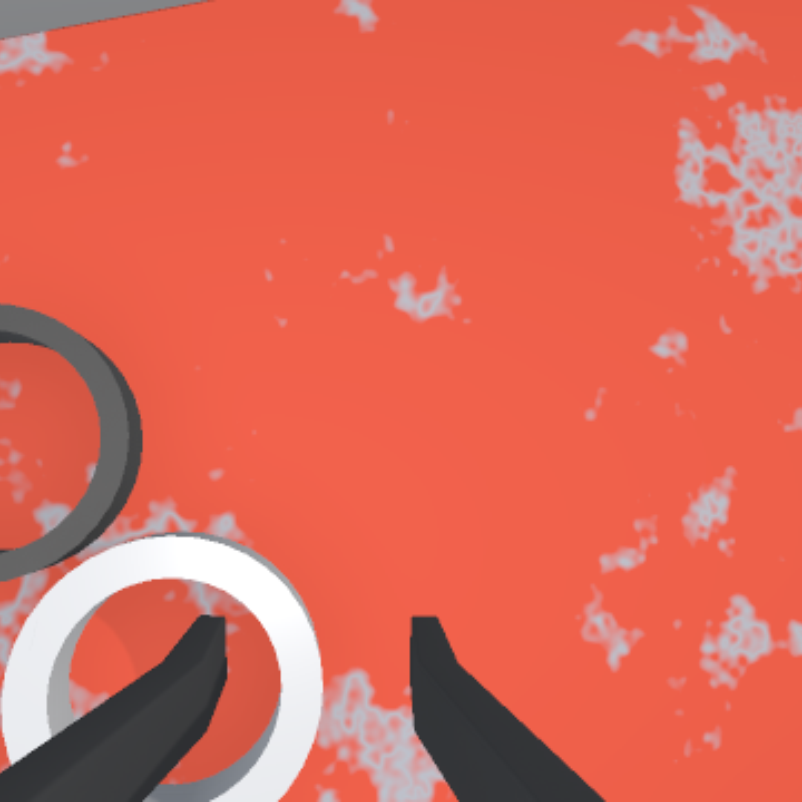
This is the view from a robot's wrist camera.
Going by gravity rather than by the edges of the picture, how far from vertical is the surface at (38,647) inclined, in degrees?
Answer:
90°.
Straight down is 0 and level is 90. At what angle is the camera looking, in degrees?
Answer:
10°.
